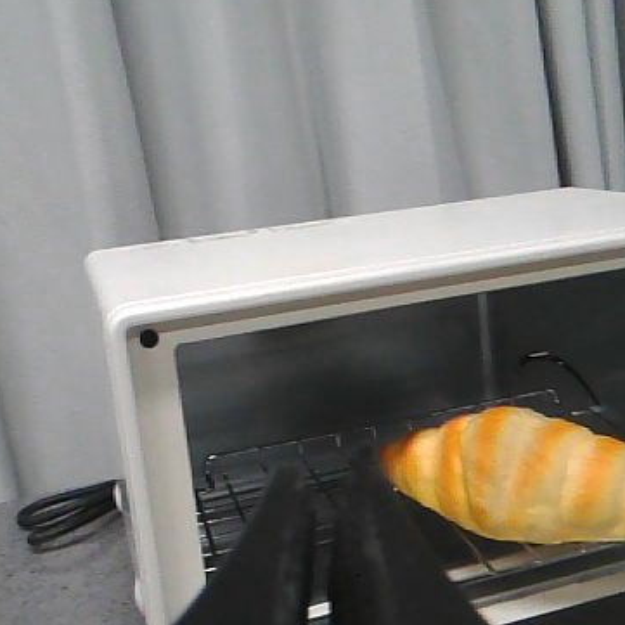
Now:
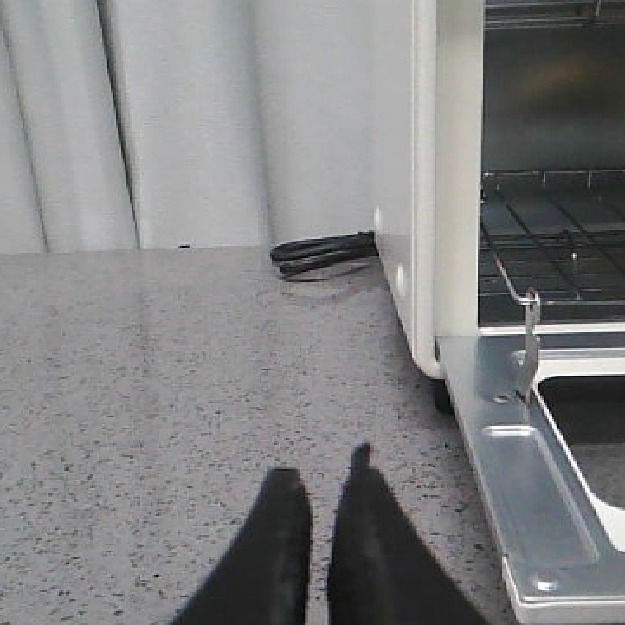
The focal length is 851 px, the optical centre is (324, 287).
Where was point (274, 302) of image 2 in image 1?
[23, 584]
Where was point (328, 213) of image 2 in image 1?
[76, 453]
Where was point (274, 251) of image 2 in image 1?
[20, 516]
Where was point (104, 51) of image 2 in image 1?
out of view
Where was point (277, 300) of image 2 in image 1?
[27, 581]
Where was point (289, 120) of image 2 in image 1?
[26, 370]
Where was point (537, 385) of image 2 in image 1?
out of view
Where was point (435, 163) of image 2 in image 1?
[150, 505]
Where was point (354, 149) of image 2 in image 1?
[95, 389]
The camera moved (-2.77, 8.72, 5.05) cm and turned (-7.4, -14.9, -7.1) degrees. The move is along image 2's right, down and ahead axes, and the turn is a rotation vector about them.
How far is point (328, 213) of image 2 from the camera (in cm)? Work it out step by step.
Match in image 1: (76, 453)
Lens distortion: small
With the camera's turn undone = (76, 453) rotated by (7.4, 14.9, 7.1) degrees = (295, 320)
Shift in y = 320 - 213 = 107 px
Pixels from centre = 320 - 287 = 33 px
Depth = (focal length * move down - pixels from centre * move ahead) / shift = (851 * 8.72 - 33 * 5.05) / 107 = (7420.72 - 166.65) / 107 = 7254.07 / 107 = 67.8 cm
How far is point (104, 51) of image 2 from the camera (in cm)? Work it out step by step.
Match in image 1: out of view, so can't triangulate
Estimated depth ≈ 63.4 cm
